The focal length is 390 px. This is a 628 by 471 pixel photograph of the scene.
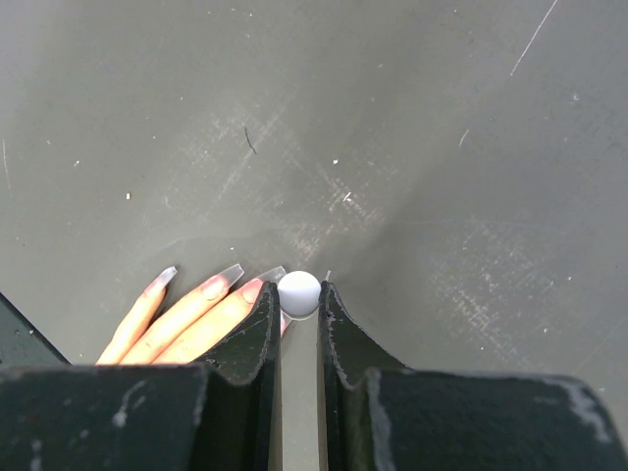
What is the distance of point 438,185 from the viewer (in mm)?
163

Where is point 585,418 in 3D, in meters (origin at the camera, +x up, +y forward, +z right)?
(-0.015, 0.032, 0.023)

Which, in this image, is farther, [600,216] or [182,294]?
[182,294]

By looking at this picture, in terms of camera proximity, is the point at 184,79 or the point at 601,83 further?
the point at 184,79

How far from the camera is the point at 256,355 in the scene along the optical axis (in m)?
0.08

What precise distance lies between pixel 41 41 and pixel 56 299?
0.465 ft

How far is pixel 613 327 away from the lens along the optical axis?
15.3 cm

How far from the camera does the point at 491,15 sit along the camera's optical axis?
0.488 ft

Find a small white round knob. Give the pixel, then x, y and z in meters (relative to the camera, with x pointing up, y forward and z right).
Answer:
(299,293), at (-0.019, 0.130, -0.005)

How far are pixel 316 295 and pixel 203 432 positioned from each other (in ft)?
0.30

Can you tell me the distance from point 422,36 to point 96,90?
16.2 centimetres

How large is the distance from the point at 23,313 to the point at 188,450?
25.4 centimetres

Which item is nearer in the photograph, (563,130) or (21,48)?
(563,130)

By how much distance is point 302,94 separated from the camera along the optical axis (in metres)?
0.17

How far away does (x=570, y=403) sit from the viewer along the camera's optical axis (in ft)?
0.11

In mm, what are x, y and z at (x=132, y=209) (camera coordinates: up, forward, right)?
(15, 201, -95)

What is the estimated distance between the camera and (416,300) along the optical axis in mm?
171

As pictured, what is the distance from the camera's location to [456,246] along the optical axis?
0.16m
